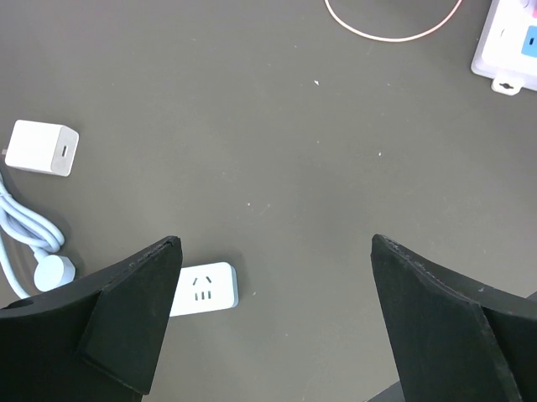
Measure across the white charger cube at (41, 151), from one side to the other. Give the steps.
Physical span ≈ 5.5 cm
Edges: (38, 172), (46, 123)
Apparent span = √((46 − 38)² + (172 − 123)²) = 50 px
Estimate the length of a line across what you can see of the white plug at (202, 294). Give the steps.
Physical span ≈ 4.3 cm
Edges: (199, 265), (205, 311)
Apparent span = √((205 − 199)² + (311 − 265)²) = 46 px
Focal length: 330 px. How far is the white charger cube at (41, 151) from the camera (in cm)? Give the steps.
Depth = focal length × physical span / apparent span = 330 × 5.5 / 50 = 36.3 cm
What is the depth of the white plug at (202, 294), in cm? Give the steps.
Depth = focal length × physical span / apparent span = 330 × 4.3 / 46 = 30.8 cm
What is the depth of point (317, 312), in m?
0.33
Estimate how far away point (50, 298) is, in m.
0.08
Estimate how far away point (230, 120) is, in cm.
36.9
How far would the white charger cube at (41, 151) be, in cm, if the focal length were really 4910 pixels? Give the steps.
Depth = focal length × physical span / apparent span = 4910 × 5.5 / 50 = 540.1 cm
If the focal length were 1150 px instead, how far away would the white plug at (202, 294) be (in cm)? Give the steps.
Depth = focal length × physical span / apparent span = 1150 × 4.3 / 46 = 107.5 cm
